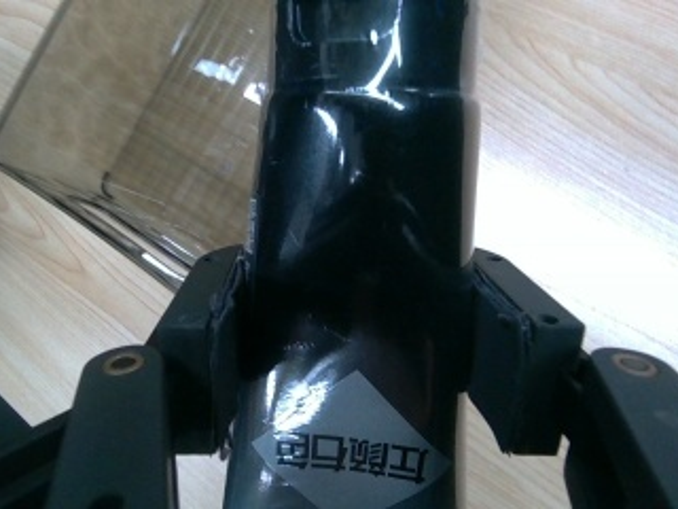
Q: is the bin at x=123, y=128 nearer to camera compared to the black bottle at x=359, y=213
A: no
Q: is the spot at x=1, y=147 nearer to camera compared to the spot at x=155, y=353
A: no
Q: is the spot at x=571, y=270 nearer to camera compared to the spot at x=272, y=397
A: no
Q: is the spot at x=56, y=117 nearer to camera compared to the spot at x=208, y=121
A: yes
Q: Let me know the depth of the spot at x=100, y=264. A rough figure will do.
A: 27 cm
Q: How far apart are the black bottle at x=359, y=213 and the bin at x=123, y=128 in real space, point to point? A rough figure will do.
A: 24 cm
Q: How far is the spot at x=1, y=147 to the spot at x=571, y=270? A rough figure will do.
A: 27 cm
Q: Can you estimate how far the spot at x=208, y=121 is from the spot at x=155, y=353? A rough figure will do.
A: 22 cm
